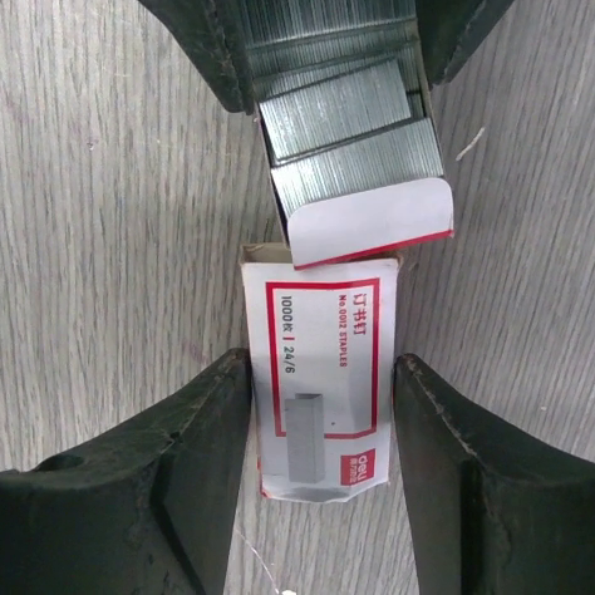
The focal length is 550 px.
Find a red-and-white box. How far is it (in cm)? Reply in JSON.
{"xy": [323, 306], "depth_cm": 12.8}
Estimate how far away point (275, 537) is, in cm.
17.7
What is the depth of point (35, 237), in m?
0.133
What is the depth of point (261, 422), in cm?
14.2
